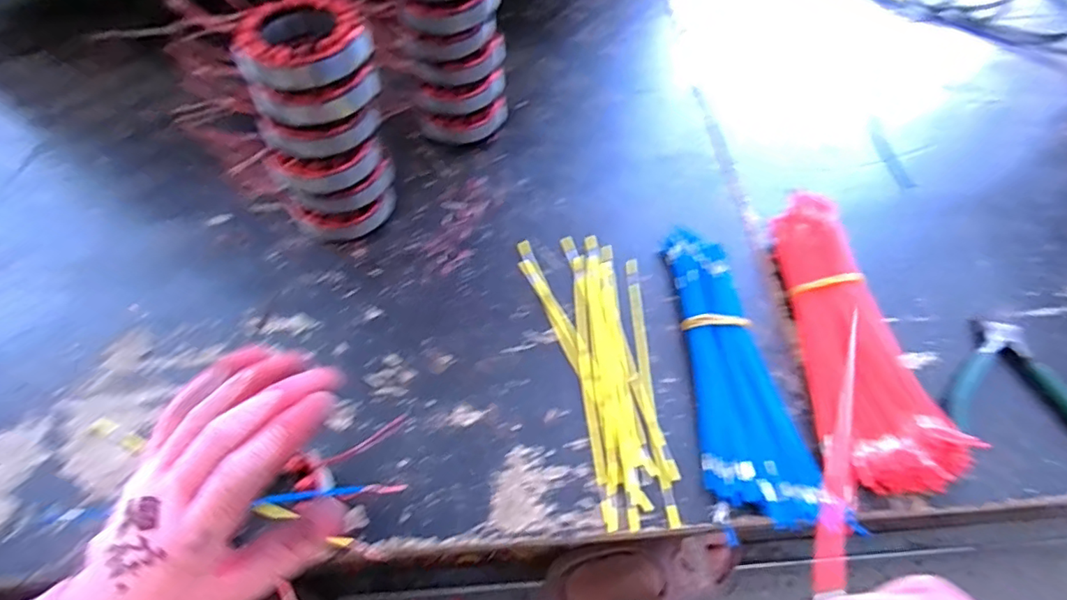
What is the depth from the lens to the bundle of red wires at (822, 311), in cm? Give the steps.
Edges: (770, 220), (943, 491)
Physical span across the view ~ 25.9 cm
Span in the image = sqrt((943 - 770)**2 + (491 - 220)**2) = 322 px
Focal length ~ 540 px
Depth = focal length * physical span / span in the image = 540 * 25.9 / 322 = 43.4 cm
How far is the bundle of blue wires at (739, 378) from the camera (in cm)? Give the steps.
Edges: (669, 234), (798, 525)
Physical span across the view ~ 25.6 cm
Span in the image = sqrt((798 - 669)**2 + (525 - 234)**2) = 318 px
Depth = focal length * physical span / span in the image = 540 * 25.6 / 318 = 43.5 cm
